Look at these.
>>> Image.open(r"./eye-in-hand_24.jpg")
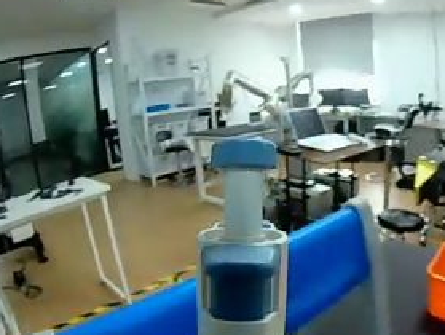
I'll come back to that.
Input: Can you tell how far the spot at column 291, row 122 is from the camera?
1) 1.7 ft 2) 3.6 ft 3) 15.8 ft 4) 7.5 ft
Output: 4
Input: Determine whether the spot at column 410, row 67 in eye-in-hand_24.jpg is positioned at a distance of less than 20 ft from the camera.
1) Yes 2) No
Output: 1
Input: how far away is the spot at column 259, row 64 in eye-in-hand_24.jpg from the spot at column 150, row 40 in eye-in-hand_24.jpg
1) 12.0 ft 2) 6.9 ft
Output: 2
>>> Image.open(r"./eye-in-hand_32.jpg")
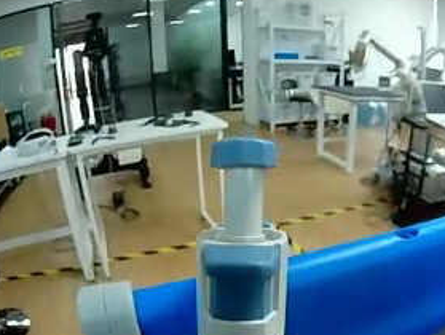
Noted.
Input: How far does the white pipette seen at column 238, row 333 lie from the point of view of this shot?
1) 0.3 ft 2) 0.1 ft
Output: 1
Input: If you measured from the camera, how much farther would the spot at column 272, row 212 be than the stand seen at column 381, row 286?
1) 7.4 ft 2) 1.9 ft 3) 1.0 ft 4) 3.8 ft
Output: 1
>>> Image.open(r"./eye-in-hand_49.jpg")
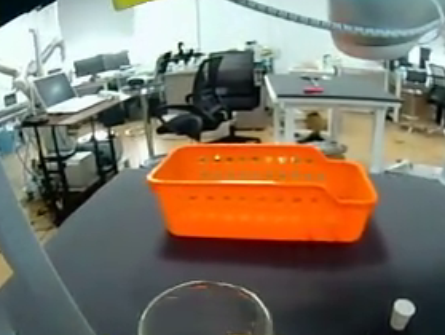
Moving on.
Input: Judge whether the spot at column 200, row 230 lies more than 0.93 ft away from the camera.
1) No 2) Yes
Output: 2
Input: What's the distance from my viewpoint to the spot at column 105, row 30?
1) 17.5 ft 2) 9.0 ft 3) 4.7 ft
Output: 1
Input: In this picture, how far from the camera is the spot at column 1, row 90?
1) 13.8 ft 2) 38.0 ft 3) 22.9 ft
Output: 1
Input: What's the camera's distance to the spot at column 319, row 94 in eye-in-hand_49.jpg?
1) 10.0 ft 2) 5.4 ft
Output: 2
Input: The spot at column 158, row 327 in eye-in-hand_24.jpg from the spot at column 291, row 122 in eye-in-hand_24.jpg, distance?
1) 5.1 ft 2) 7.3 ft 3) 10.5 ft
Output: 2
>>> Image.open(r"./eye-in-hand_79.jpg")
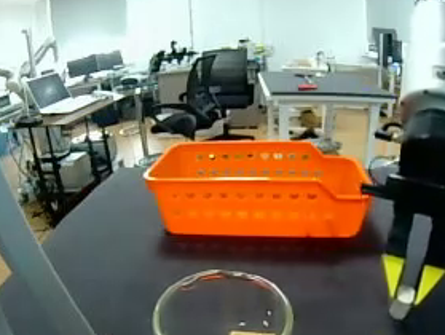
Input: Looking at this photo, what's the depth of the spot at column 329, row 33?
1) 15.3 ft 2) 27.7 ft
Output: 1
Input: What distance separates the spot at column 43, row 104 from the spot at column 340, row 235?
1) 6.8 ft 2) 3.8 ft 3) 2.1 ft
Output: 1
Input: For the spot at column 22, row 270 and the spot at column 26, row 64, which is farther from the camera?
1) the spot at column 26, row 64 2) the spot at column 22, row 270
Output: 1
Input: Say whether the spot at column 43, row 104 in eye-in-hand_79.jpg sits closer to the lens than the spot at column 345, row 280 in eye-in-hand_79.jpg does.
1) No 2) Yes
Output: 1
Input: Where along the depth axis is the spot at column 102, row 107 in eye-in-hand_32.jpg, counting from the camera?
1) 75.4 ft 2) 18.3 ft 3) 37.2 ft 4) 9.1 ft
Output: 4
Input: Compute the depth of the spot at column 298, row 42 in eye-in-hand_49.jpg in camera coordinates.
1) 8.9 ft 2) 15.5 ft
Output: 2
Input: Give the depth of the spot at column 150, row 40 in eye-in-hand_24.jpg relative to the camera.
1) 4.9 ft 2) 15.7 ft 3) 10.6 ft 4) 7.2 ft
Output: 2
